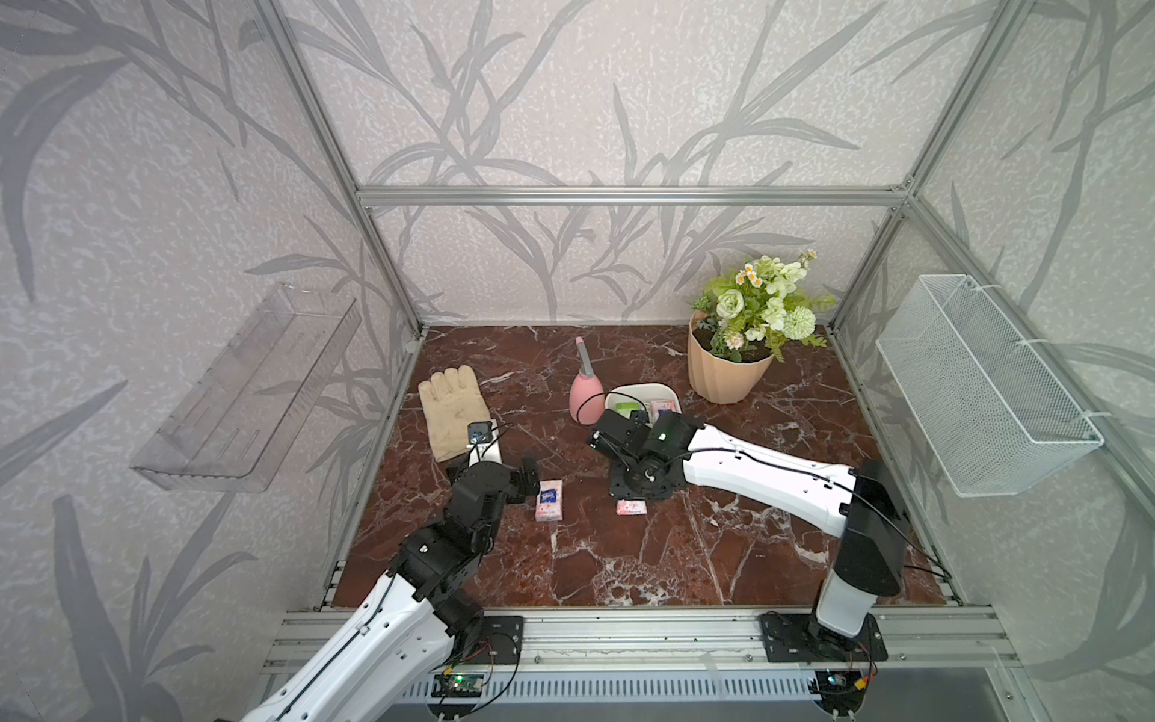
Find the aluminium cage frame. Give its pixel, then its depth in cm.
(586, 644), 75.7 cm
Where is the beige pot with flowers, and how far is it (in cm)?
(728, 359), 92.4 cm
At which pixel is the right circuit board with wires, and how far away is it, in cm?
(839, 691), 72.3 cm
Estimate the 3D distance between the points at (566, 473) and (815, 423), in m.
0.59
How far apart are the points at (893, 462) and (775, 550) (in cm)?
40.0
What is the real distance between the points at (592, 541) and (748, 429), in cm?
43.6
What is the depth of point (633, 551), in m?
0.85
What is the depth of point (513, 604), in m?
0.79
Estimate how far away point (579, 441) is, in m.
1.00
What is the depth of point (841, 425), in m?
1.03
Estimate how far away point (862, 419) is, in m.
1.04
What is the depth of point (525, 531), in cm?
87.1
